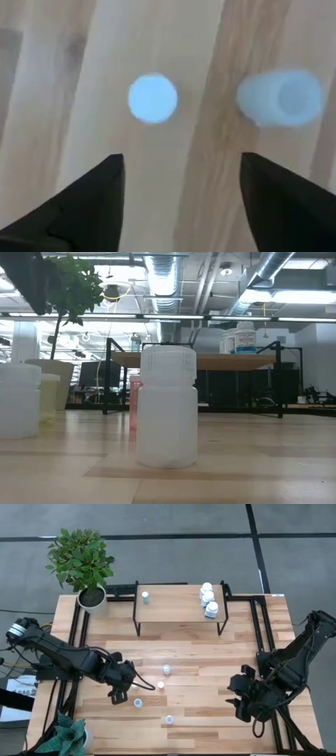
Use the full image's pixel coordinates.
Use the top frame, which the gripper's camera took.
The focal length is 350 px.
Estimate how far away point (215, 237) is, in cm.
25.6
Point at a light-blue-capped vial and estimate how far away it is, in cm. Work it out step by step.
Pixel: (152, 97)
Edges: (128, 98), (178, 98)
Apparent size = 178 - 128 = 50 px
Physical size ≈ 2.6 cm
Depth = focal length * physical size / apparent size = 350 * 2.6 / 50 = 18.2 cm
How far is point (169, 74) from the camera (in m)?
0.247
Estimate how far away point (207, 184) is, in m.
0.253
